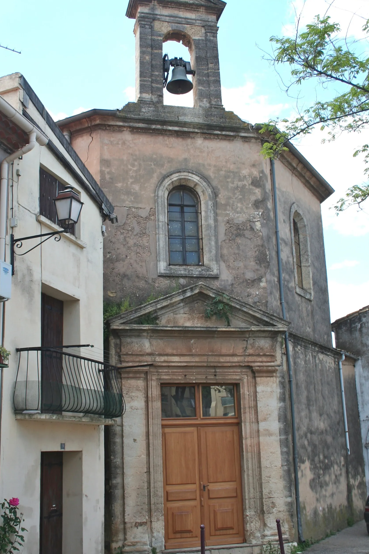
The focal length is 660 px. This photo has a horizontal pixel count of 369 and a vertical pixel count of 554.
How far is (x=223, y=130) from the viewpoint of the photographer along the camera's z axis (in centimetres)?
1287

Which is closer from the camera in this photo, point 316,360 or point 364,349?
point 316,360

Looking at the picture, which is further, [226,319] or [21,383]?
[226,319]

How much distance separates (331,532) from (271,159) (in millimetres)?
7544

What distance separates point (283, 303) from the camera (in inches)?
502

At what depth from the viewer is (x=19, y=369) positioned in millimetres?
7809

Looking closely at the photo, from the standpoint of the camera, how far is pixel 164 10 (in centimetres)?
1316

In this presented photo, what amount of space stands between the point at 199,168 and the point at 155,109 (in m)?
1.43

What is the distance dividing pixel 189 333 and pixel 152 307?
81cm

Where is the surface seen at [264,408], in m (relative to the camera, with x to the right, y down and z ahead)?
(1.41, 2.33, 11.67)

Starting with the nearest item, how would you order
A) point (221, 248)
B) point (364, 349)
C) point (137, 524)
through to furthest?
1. point (137, 524)
2. point (221, 248)
3. point (364, 349)

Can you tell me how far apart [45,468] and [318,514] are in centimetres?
612

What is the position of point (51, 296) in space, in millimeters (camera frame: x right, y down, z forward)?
(-1915, 278, 9486)

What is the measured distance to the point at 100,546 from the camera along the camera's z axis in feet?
31.2

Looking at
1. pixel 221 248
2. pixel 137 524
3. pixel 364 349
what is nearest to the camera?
pixel 137 524

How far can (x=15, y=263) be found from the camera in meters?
8.05

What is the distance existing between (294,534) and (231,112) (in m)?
7.99

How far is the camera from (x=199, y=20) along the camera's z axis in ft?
43.9

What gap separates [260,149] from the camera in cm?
1307

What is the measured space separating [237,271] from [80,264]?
3552 millimetres

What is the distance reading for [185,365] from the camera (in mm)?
11475

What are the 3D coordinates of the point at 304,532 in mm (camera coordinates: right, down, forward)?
(2144, 4551, 11705)

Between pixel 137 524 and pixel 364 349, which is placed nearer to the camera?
pixel 137 524
